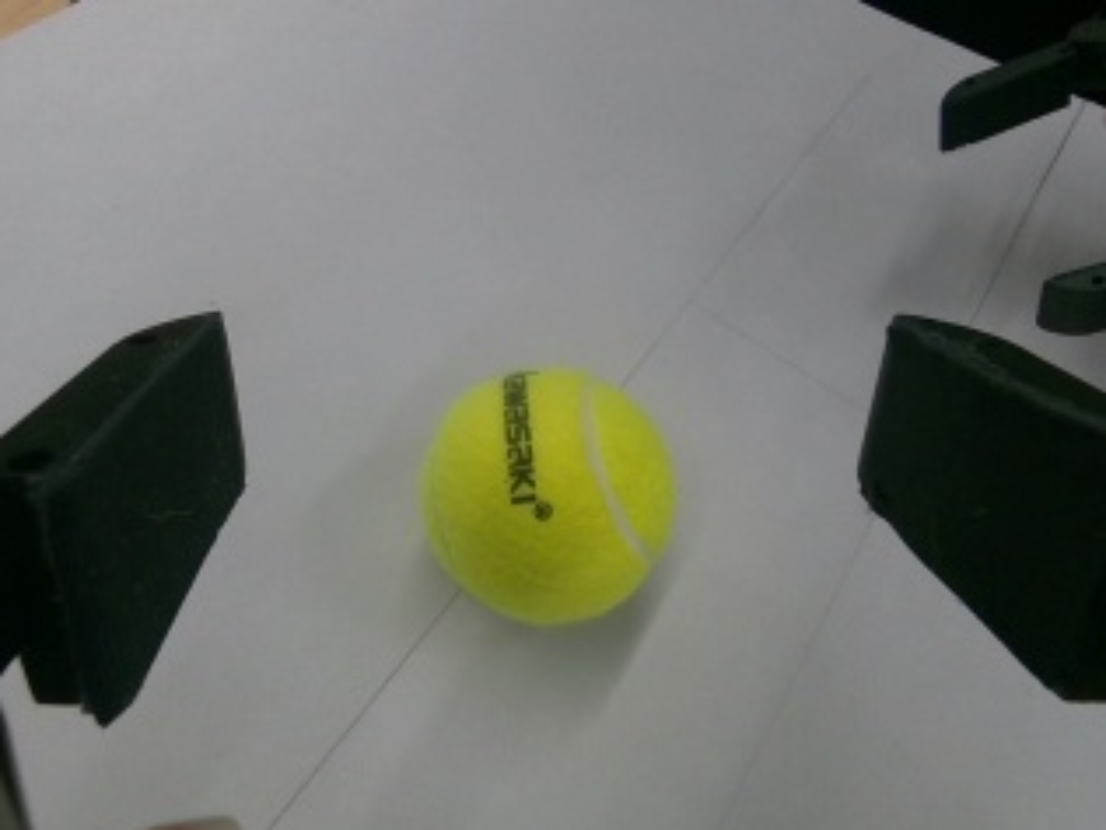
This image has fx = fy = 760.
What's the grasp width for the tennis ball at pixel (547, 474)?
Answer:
0.061 metres
